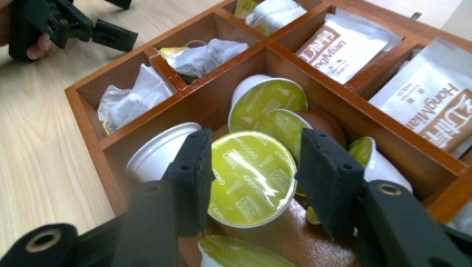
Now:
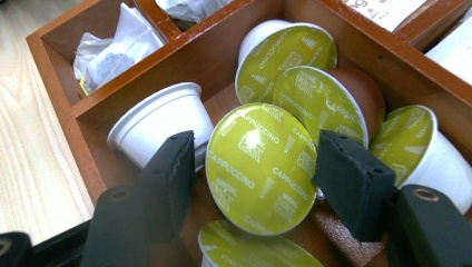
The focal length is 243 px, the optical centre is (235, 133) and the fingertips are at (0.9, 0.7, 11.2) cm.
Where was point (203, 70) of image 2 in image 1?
[203, 113]
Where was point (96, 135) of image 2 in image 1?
[116, 164]
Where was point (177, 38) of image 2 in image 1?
[183, 89]
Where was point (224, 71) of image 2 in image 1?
[219, 114]
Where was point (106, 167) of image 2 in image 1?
[124, 189]
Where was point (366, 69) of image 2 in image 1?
[329, 111]
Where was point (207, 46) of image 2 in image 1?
[206, 95]
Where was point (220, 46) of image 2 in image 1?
[217, 95]
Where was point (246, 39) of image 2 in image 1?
[236, 89]
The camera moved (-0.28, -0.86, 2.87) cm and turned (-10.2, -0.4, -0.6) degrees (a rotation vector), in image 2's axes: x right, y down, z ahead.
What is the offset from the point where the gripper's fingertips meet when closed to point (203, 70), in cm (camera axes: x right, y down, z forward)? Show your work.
Match in image 1: (203, 113)
Lens distortion: small
With the camera's turn undone = (203, 113) rotated by (10.2, 0.4, 0.6) degrees = (204, 68)
Disparity in y = 68 - 70 = -2 px, too small to triangulate
Depth ≈ 13.2 cm
Right of the camera = (x - centre x) × depth / focal length = (203 - 235) × 13.2 / 243 = -1.7 cm
Down from the camera = (y - centre y) × depth / focal length = (70 - 133) × 13.2 / 243 = -3.4 cm
Offset = (right, down, depth) - fingertips = (-1.7, -3.4, 13.2) - (0.9, 0.7, 11.2) = (-2.6, -4.1, 2.0) cm
Is that point where the fingertips would close? no
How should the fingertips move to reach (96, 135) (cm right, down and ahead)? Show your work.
Match in image 1: (116, 164)
Lens distortion: small
With the camera's turn undone = (116, 164) rotated by (10.2, 0.4, 0.6) degrees = (119, 119)
Disparity in x = 119 - 96 = 23 px
Pixels from centre = 119 - 235 = -116 px
Depth = (focal length × move right - pixels from centre × move ahead) / disparity = (243 × (-0.28) - (-116) × 2.87) / 23 = (-68.04 - (-332.92)) / 23 = 264.88 / 23 = 11.5 cm
Right of the camera = (x - centre x) × depth / focal length = (96 - 235) × 11.5 / 243 = -6.6 cm
Down from the camera = (y - centre y) × depth / focal length = (135 - 133) × 11.5 / 243 = 0.1 cm
Offset = (right, down, depth) - fingertips = (-6.6, 0.1, 11.5) - (0.9, 0.7, 11.2) = (-7.5, -0.6, 0.3) cm
Is that point where the fingertips would close? no
